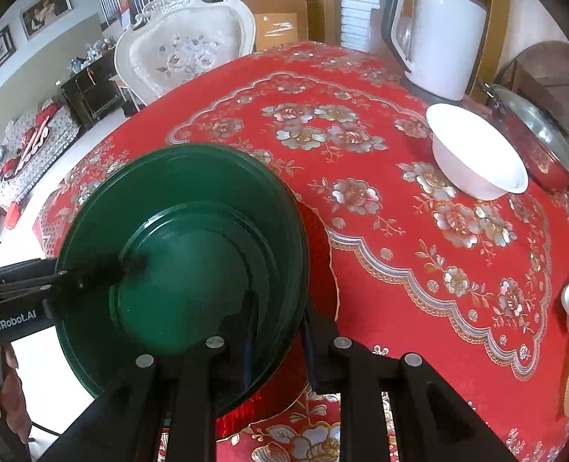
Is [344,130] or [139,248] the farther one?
[344,130]

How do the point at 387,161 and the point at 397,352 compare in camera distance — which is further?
the point at 387,161

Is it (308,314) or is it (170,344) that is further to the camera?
(170,344)

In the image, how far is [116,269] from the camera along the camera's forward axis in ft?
0.42

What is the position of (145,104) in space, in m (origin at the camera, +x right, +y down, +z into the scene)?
(-0.480, -0.450, 0.635)

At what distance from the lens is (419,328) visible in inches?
5.86

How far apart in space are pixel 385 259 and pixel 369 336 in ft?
0.21

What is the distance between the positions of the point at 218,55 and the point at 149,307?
0.82m

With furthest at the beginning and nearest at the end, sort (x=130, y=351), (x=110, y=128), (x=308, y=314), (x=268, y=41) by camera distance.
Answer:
1. (x=110, y=128)
2. (x=268, y=41)
3. (x=130, y=351)
4. (x=308, y=314)

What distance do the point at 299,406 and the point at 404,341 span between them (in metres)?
0.09

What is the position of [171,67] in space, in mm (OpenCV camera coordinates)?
(-372, -555, 584)

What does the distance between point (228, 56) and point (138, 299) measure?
82.8cm

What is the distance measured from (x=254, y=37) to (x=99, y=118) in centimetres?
280.7

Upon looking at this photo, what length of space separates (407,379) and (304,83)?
0.43m

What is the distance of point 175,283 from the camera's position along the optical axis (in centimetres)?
15.8

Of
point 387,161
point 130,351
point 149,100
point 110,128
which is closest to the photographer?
point 130,351

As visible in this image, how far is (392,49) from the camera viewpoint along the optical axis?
0.29 meters

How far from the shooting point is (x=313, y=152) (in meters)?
0.25

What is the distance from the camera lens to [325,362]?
7.2cm

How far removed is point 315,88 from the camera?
1.117 feet

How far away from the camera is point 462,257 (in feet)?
0.57

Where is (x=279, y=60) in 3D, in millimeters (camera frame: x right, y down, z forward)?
(-8, -385, 432)

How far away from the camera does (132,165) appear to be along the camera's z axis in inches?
5.79
